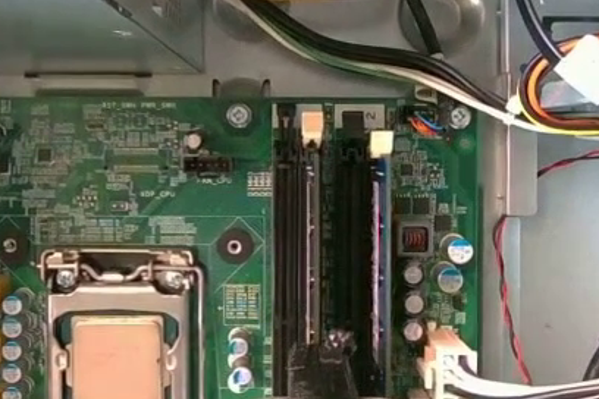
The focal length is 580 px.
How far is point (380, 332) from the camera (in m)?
0.170
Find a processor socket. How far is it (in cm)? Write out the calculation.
Pixel: (119, 363)
Edges: (69, 365), (162, 365)
Span in pixels = 162 − 69 = 93 px
True span ≈ 3.0 cm
Distance from the camera = focal length × true span / span in pixels = 580 × 3.0 / 93 = 18.7 cm
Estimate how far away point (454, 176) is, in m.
0.191
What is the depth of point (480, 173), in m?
0.198
